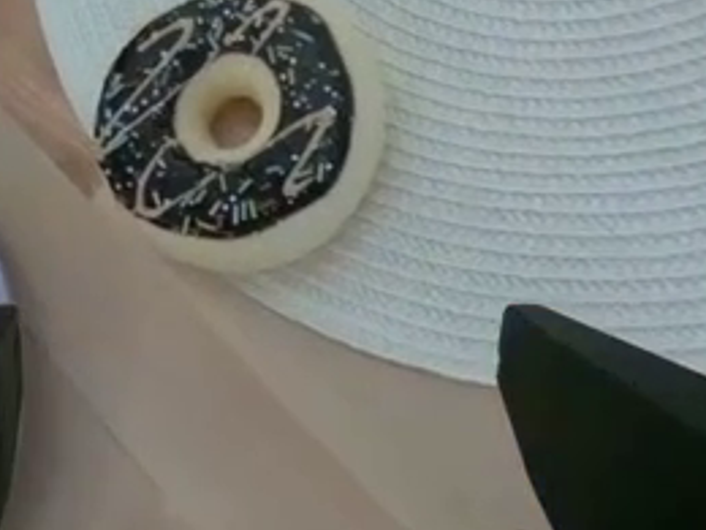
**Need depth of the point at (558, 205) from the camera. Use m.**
0.240 metres or so.

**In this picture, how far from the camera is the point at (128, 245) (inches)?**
It's roughly 10.5 inches from the lens.

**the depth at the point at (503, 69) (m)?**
0.249 metres, roughly.

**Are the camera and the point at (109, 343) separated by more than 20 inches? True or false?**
False

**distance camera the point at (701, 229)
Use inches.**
That's 9.1 inches.

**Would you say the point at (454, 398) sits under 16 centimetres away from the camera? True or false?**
False

